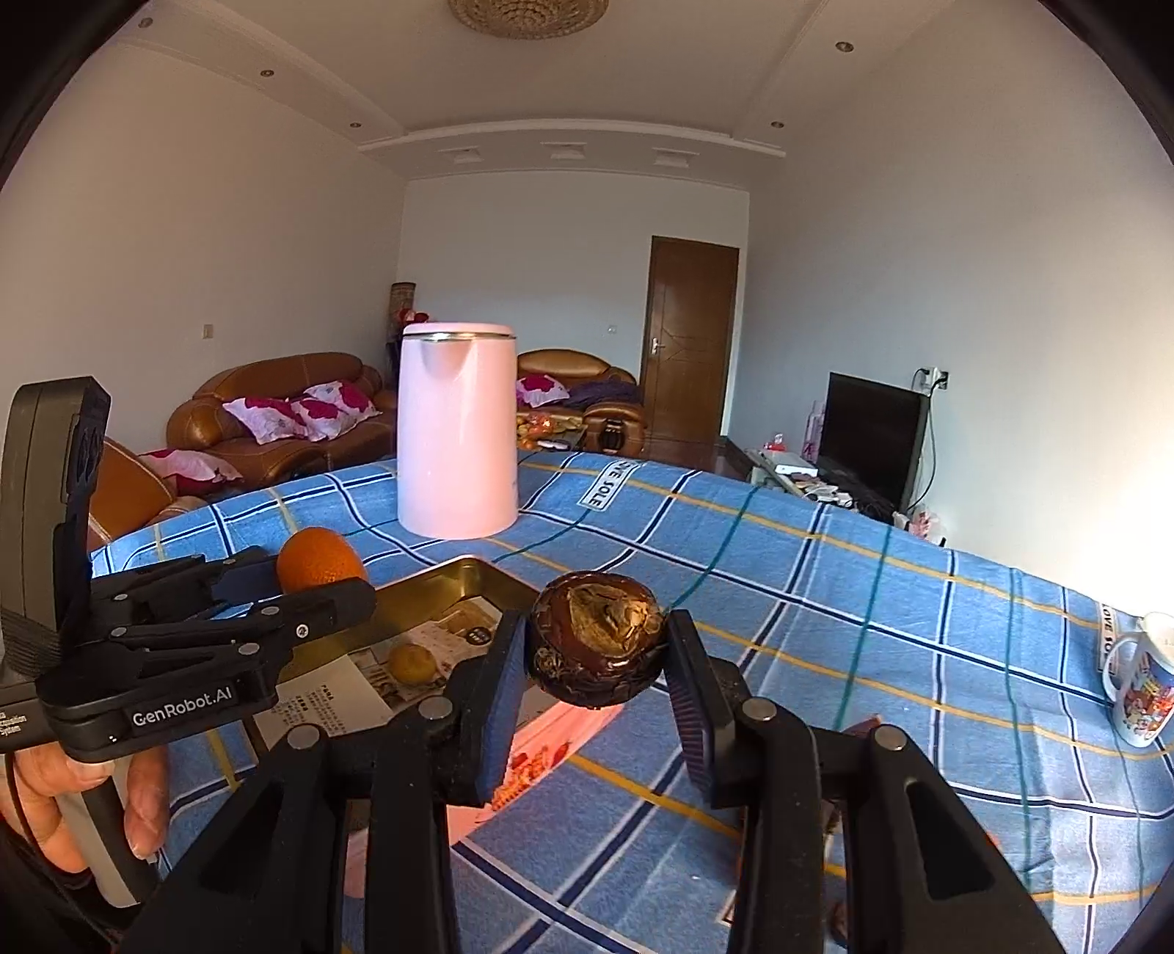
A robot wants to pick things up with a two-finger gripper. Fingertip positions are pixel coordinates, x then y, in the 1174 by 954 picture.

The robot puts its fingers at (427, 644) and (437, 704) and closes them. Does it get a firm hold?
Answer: Yes

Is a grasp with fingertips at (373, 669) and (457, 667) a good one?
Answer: Yes

